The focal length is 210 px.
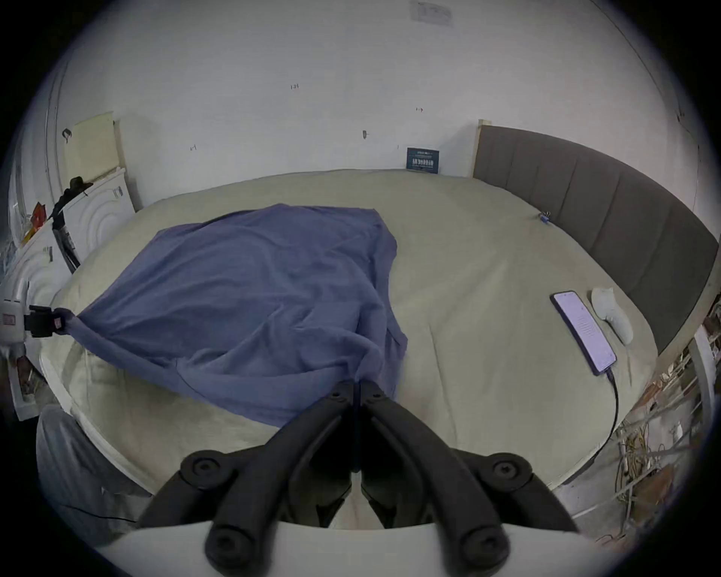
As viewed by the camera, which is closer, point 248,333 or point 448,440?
point 448,440

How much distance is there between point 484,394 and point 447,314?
0.106 meters

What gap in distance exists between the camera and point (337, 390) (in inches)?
3.79

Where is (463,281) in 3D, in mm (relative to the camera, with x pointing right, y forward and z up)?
(151, 289, 11)

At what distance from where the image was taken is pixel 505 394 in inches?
6.68

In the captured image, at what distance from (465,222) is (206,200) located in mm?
934

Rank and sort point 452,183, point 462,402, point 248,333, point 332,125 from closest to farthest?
point 462,402 → point 248,333 → point 452,183 → point 332,125

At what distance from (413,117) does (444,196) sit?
2.006ft

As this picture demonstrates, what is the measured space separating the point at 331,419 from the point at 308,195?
0.624m

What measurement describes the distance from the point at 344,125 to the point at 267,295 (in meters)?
0.998

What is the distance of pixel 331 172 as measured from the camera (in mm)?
885

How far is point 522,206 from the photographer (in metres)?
0.514

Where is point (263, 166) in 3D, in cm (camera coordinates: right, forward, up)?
(-51.5, 93.3, 64.8)

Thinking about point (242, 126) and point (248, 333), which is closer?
point (248, 333)

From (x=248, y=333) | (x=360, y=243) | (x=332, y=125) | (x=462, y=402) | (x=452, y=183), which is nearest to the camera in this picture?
(x=462, y=402)

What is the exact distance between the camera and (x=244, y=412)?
14.3 cm

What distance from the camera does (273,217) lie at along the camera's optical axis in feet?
1.289

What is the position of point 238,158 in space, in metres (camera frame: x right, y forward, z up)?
(-0.655, 0.885, 0.698)

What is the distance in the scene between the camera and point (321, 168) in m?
0.976

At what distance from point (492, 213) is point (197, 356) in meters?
0.668

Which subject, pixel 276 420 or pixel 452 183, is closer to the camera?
pixel 276 420

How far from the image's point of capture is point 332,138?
87.8 cm

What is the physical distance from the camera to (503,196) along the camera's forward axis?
0.587m
